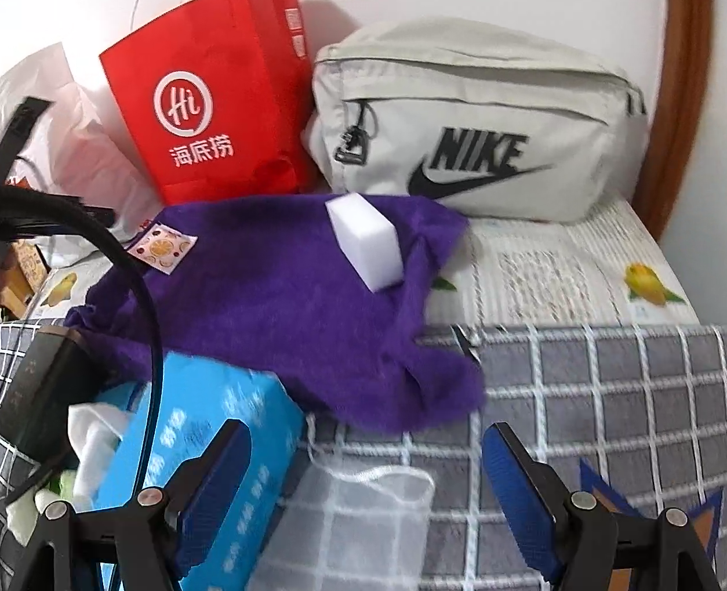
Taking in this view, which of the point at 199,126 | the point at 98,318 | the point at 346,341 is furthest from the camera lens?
the point at 199,126

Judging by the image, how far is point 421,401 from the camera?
0.204 metres

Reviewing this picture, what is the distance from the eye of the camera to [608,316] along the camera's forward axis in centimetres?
24.4

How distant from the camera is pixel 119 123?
0.413 meters

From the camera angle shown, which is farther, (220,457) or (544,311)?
(544,311)

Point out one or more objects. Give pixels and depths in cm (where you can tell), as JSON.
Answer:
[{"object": "purple towel", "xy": [273, 297], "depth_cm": 30.3}, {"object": "small fruit-printed packet", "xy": [163, 245], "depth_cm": 37.3}, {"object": "red paper bag", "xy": [215, 93], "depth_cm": 31.6}, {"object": "clear mesh pouch", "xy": [353, 545]}, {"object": "grey checked blanket", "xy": [620, 401], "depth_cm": 18.4}, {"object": "blue tissue pack", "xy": [258, 480], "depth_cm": 16.8}]

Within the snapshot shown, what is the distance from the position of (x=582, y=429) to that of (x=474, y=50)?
0.341 meters

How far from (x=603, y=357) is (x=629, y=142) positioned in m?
0.414

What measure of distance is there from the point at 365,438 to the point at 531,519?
151 mm

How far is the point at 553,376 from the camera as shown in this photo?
207mm

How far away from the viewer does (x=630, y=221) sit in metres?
0.338

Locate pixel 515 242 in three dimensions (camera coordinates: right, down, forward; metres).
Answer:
(0.147, -0.055, 0.322)

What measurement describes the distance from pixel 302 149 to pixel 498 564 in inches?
16.60

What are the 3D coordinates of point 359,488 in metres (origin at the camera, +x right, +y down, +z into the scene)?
(-0.003, 0.112, 0.186)

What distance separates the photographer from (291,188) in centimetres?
39.7

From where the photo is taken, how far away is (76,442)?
16.1cm

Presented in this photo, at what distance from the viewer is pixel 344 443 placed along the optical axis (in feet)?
0.680

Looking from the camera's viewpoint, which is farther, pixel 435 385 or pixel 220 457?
pixel 435 385
